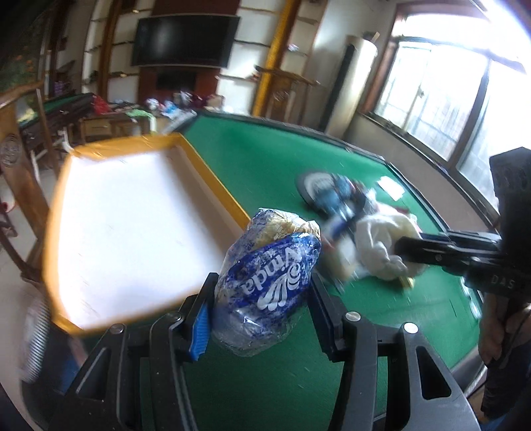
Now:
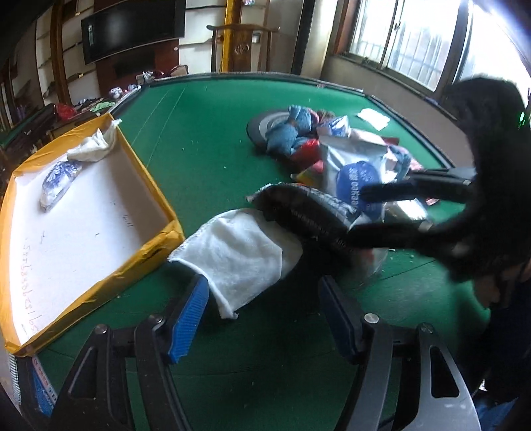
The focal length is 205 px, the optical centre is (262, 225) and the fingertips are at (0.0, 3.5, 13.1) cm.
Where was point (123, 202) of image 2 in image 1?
[199, 217]
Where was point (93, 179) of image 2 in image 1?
[164, 188]
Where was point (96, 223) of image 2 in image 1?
[173, 228]
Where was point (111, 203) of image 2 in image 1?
[187, 215]
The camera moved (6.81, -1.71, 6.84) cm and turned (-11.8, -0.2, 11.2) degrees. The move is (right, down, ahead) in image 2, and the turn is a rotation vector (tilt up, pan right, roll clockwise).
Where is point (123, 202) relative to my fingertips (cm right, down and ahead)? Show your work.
Same point in image 1: (199, 217)
Lens distortion: too large to triangulate
Depth by eye ≈ 18.7 cm
Right of the camera ≈ -15.4 cm
Down from the camera ≈ -2.6 cm
From the fingertips = (right, down, depth) − fingertips = (-15.4, -2.6, 18.7) − (0.0, 3.5, 13.1) = (-15.4, -6.1, 5.6) cm
Between the fingers? no
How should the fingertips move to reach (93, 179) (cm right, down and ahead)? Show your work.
Same point in image 1: (164, 188)
Lens distortion: too large to triangulate
Depth by eye ≈ 20.1 cm
Right of the camera ≈ -22.8 cm
Down from the camera ≈ -6.2 cm
From the fingertips = (right, down, depth) − fingertips = (-22.8, -6.2, 20.1) − (0.0, 3.5, 13.1) = (-22.8, -9.7, 7.0) cm
Between the fingers? no
